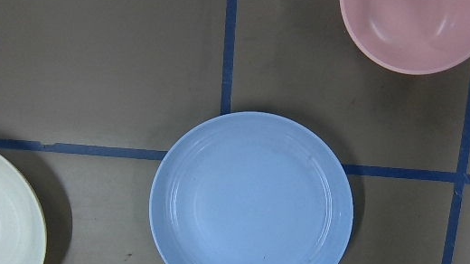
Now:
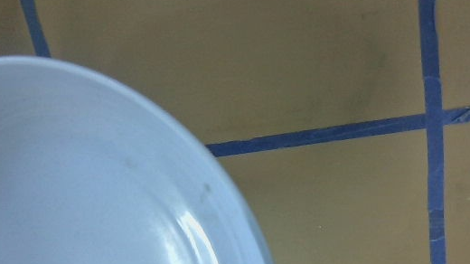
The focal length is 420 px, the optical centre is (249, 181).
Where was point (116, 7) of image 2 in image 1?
[42, 47]
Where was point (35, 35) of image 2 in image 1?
out of view
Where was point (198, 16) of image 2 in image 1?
[92, 65]
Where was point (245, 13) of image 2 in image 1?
[121, 70]
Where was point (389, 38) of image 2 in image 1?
[201, 105]
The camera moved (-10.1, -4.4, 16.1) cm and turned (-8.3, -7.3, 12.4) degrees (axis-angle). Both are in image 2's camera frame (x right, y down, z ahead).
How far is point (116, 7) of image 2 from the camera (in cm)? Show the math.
In image 1: (42, 47)
Lens distortion: small
Without the rotation = (42, 47) rotated by (8.3, 7.3, -12.4) degrees = (67, 30)
Parallax in x = 67 - 116 = -49 px
Pixels from centre = 67 - 249 = -182 px
Depth = (focal length * move right - pixels from centre * move ahead) / parallax = (420 * (-10.1) - (-182) * 16.1) / (-49) = (-4242 - (-2930.2)) / (-49) = -1311.8 / (-49) = 26.8 cm
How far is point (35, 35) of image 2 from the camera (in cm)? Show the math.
In image 1: out of view, so can't triangulate
Depth by eye: about 27.8 cm
